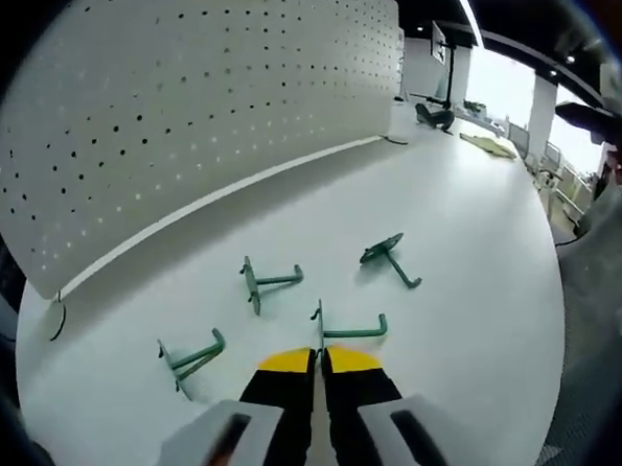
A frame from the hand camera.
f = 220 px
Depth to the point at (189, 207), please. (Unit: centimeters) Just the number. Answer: 23.4
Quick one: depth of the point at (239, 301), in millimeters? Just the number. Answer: 148
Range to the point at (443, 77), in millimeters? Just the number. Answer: 1357
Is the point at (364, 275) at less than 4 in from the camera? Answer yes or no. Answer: No.
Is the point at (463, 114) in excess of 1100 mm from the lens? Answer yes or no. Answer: Yes.
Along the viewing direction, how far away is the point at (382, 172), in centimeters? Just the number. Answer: 31.3
